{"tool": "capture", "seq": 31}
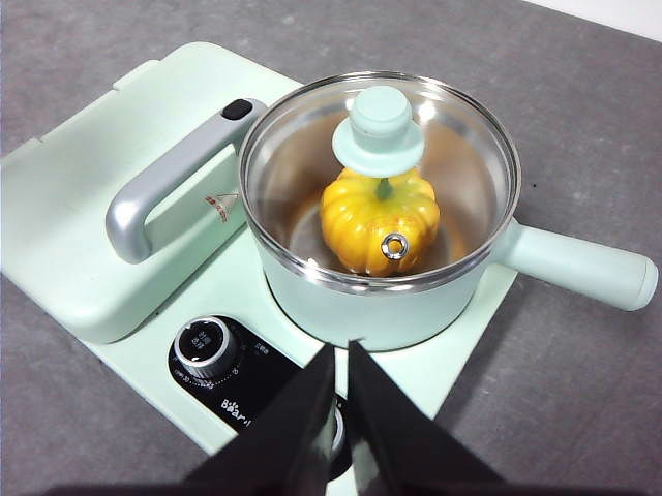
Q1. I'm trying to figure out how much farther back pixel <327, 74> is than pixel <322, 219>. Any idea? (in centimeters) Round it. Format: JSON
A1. {"answer_cm": 24}

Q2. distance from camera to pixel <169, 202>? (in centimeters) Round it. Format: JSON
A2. {"answer_cm": 30}

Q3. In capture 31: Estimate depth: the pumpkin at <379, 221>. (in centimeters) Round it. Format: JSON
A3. {"answer_cm": 29}

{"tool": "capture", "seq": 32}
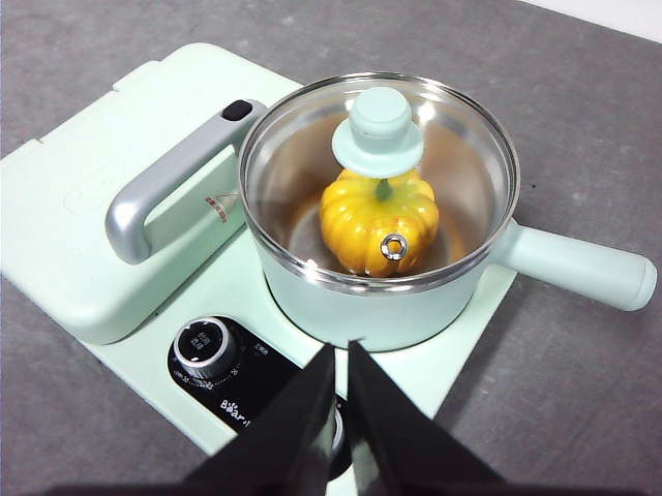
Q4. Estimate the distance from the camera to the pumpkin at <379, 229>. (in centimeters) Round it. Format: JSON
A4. {"answer_cm": 29}

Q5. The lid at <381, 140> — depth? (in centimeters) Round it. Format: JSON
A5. {"answer_cm": 23}

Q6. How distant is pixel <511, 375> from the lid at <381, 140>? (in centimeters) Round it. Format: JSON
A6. {"answer_cm": 21}

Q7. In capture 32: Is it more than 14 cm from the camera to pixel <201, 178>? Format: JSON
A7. {"answer": true}

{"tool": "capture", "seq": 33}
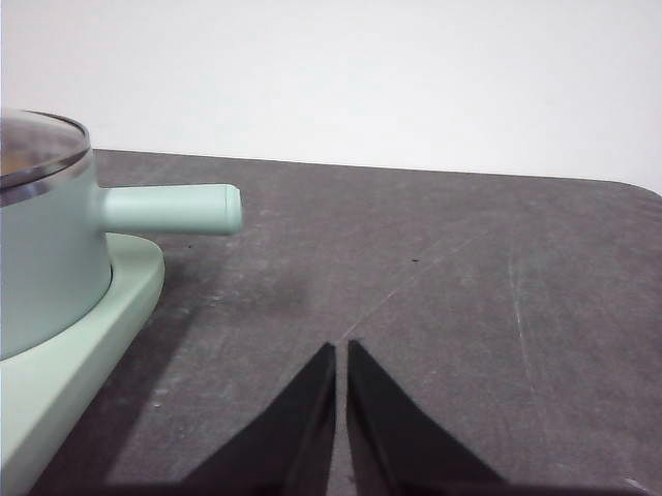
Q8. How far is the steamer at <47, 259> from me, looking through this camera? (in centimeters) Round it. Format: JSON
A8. {"answer_cm": 24}

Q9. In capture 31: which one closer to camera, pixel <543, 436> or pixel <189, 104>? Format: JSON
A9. {"answer": "pixel <543, 436>"}

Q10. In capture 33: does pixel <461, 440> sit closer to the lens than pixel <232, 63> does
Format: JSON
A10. {"answer": true}

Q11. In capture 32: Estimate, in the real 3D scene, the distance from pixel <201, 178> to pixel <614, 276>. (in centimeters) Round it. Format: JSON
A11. {"answer_cm": 26}

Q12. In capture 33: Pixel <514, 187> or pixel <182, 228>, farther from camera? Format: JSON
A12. {"answer": "pixel <514, 187>"}

